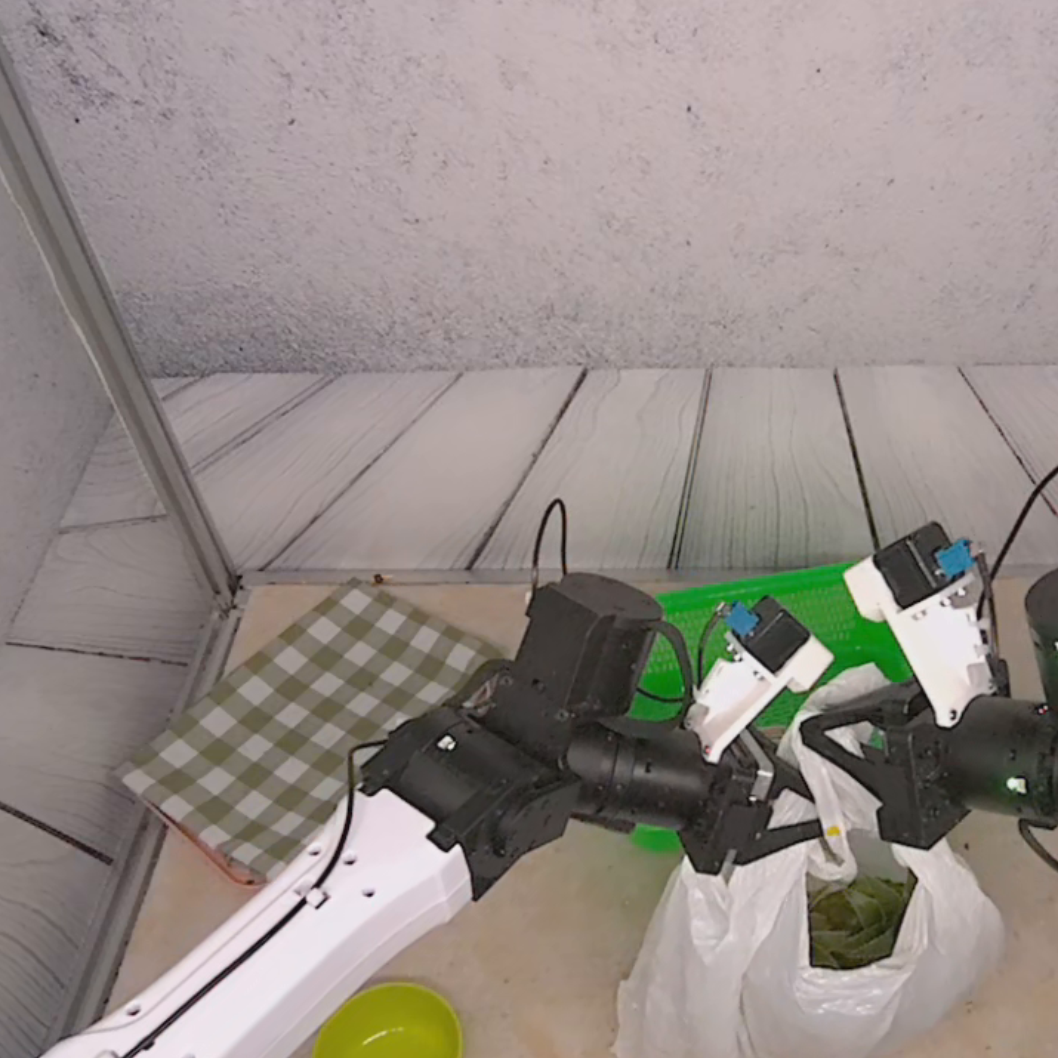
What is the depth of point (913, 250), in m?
0.989
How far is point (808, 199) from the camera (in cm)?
95.1
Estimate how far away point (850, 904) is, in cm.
78.7
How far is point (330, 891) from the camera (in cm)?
48.1
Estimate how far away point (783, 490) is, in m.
1.193
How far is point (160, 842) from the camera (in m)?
1.039
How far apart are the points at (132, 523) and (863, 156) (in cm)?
77.1
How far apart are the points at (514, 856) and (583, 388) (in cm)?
66.4
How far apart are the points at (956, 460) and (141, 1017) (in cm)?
94.8
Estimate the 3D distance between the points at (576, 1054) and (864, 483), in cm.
64.5
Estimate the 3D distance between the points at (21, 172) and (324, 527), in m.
0.436
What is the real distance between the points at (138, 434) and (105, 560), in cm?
13.2
